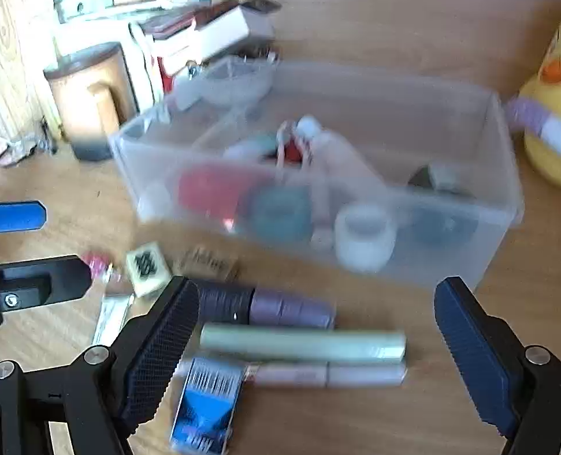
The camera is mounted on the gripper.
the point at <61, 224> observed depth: 28.0 centimetres
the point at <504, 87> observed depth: 31.9 centimetres
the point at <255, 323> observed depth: 18.4 centimetres
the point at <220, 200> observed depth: 22.0 centimetres
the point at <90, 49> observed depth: 30.6 centimetres
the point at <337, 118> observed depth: 31.1 centimetres
